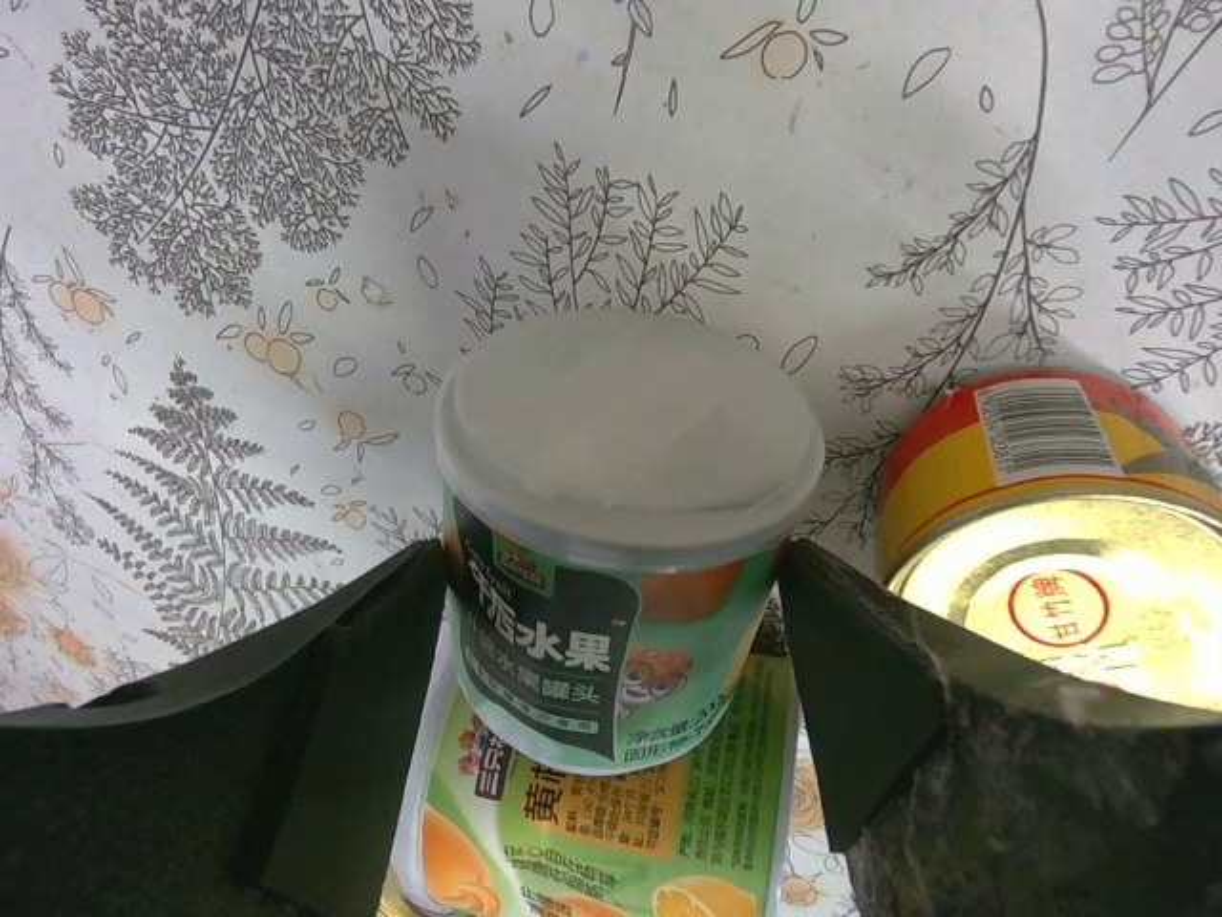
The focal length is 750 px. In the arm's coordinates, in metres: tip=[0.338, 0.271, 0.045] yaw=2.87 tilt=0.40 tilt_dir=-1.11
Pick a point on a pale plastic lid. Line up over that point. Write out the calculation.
Pale plastic lid: at (621, 440)
Going straight down, the gripper lands at: (614, 560)
Offset right in the image ≈ 0.004 m
Offset up in the image ≈ 0.034 m
Image right, in the arm's axes = (cos(yaw), sin(yaw)) = (cos(2.87), sin(2.87)) = (-0.963, 0.268)
Image up, in the arm's axes = (-sin(yaw), cos(yaw)) = (-0.268, -0.963)
Move = offset right · image right + offset up · image up = 0.004 · (-0.963, 0.268) + 0.034 · (-0.268, -0.963) = (-0.013, -0.032) m
Goal = tip + move = (0.338, 0.271) + (-0.013, -0.032) = (0.325, 0.239) m
Length of the move = √((-0.013)² + (-0.032)²) = 0.035 m
Lined up before moving (within 0.02 m)? 0.035 ≥ 0.02, so no
